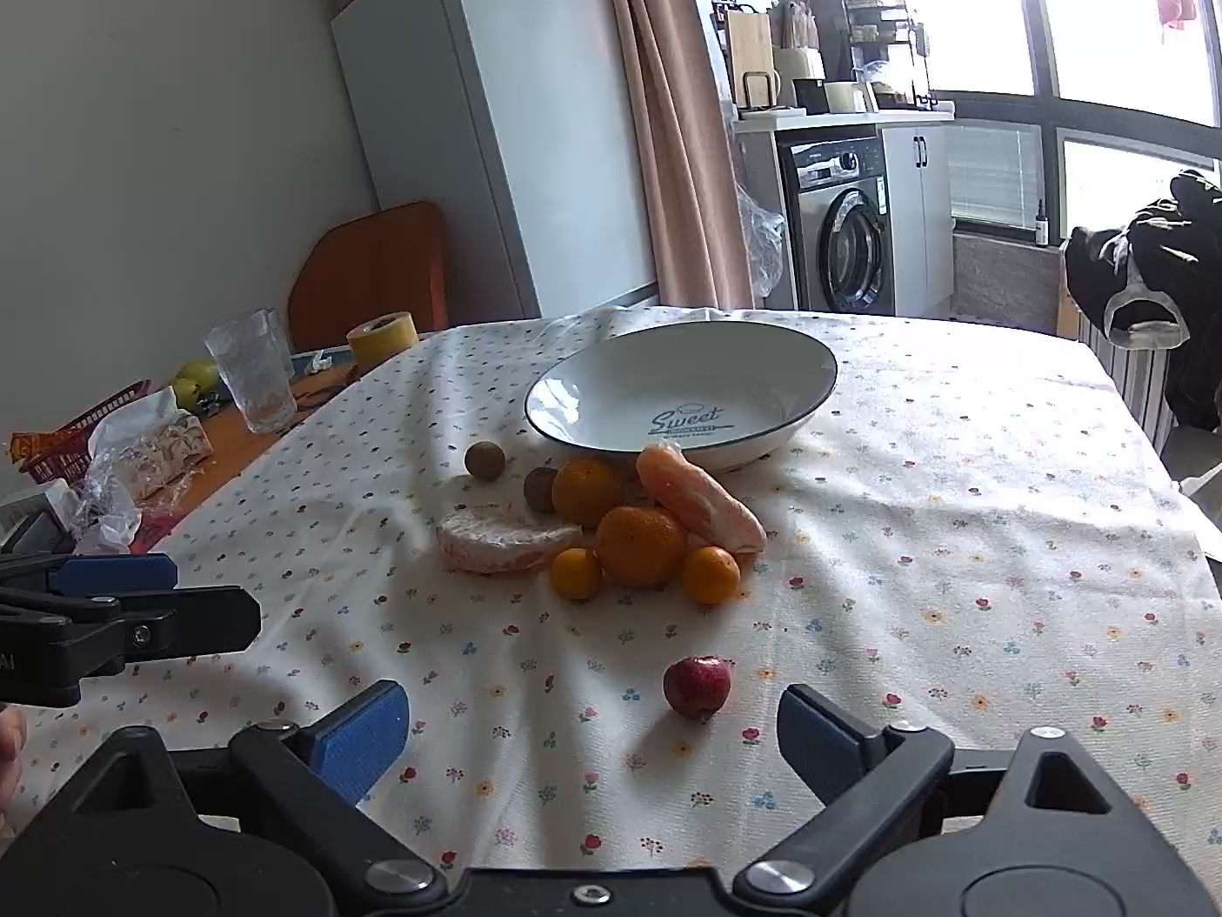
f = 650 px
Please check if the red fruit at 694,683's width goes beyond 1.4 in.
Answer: No
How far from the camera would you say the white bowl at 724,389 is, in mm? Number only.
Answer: 449
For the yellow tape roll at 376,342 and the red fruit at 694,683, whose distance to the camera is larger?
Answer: yellow tape roll
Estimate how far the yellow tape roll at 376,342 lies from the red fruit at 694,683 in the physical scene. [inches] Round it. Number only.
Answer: 24
